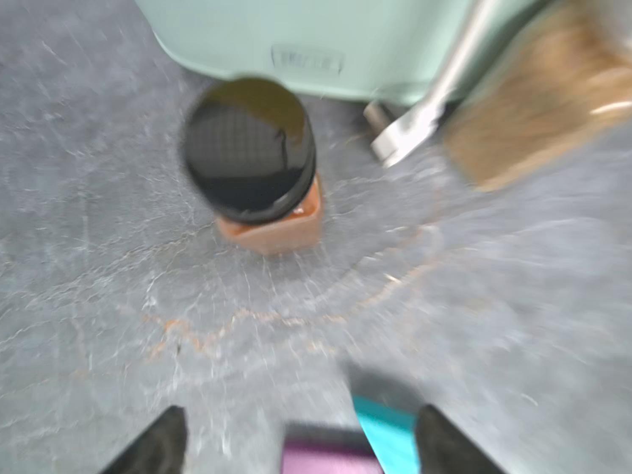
[request] Required end-effector translation to the teal triangle, in inches? A rough figure will do.
[reply] 2 right, 2 down, 1 forward
